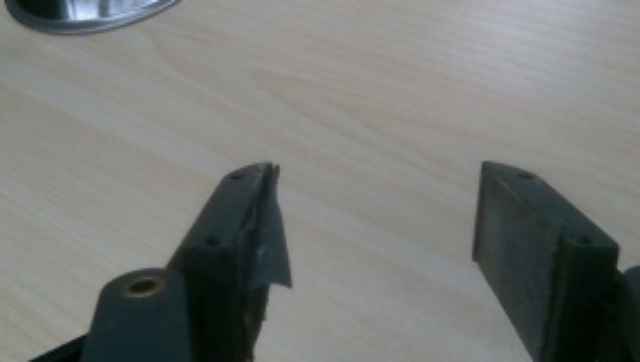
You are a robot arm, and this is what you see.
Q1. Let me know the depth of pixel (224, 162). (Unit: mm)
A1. 225

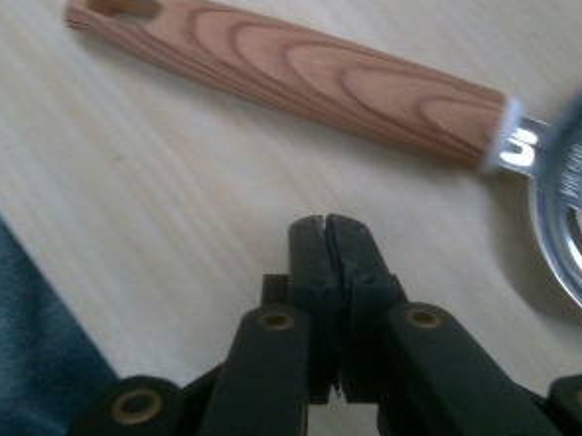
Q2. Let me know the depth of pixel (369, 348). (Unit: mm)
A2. 77

